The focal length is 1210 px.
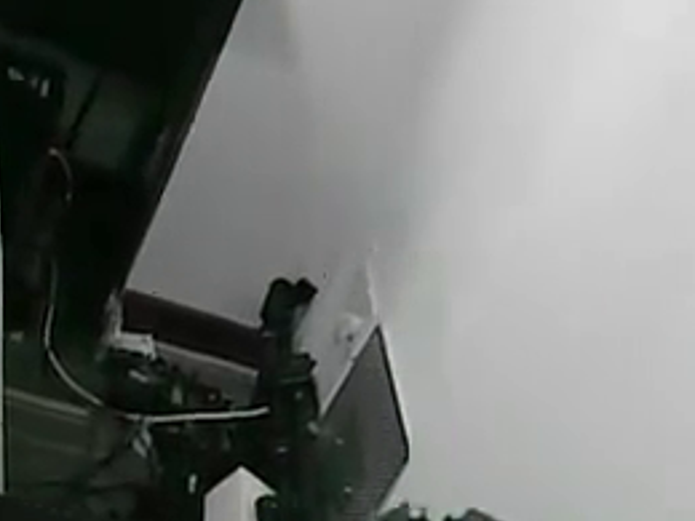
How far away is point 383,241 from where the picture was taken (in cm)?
173.1

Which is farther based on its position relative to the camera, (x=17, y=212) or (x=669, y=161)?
(x=17, y=212)

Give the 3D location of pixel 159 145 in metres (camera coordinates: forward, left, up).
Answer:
(1.958, 0.290, 0.178)

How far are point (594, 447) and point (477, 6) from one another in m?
0.839

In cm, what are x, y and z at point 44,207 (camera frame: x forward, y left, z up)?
(203.3, 48.0, 8.3)

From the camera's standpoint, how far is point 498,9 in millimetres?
1603

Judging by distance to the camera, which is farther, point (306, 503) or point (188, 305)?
point (188, 305)

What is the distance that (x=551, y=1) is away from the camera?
1434 mm

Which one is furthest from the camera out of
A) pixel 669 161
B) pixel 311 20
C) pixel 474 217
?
pixel 311 20

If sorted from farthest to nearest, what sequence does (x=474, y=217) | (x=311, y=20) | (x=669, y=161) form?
(x=311, y=20)
(x=474, y=217)
(x=669, y=161)

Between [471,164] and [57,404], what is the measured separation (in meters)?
0.708

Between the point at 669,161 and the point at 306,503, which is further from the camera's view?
the point at 306,503

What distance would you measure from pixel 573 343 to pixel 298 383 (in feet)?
2.518

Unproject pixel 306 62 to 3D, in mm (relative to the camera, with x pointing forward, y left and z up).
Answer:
(1860, 60, 297)

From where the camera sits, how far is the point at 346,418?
163.1cm

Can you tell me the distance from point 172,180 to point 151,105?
0.392 feet

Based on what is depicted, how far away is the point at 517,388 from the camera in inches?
47.27

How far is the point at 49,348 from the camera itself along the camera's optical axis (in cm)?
187.7

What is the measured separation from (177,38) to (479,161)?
0.614 m

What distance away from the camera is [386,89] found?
1.852 metres

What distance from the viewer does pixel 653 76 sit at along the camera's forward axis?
1141mm

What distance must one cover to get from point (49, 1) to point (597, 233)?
1060 millimetres

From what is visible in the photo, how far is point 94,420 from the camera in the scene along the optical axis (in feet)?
5.841
